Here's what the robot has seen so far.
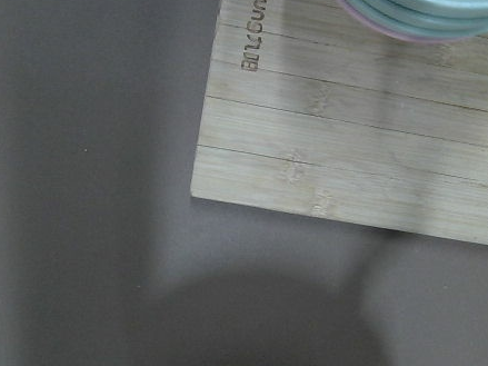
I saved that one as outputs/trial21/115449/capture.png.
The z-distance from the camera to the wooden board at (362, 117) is 12.6 inches.
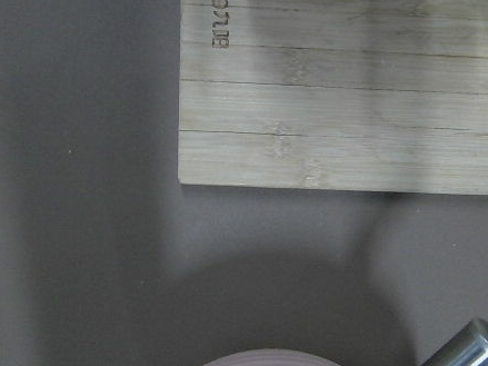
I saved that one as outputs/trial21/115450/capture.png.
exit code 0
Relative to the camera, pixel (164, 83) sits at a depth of 12.9 inches.
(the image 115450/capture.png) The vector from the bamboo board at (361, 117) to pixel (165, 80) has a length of 5.0 inches.
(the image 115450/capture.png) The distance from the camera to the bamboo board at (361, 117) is 12.4 inches.
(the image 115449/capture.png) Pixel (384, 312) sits 14.1 inches from the camera.
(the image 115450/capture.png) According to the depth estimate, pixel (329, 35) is 12.0 inches from the camera.
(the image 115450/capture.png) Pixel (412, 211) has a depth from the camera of 13.4 inches.
